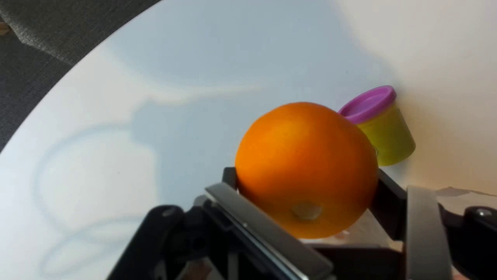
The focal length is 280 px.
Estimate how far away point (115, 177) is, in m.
0.28
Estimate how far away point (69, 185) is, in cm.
28.0
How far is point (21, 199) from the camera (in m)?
0.28
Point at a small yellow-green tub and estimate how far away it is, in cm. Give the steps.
Pixel: (390, 136)
Opposite edges: (361, 94), (408, 156)
Size in the image = √((408 - 361)² + (156 - 94)²) = 78 px
Real size ≈ 6.7 cm
Distance = focal length · real size / size in the image = 280 · 6.7 / 78 = 24.1 cm
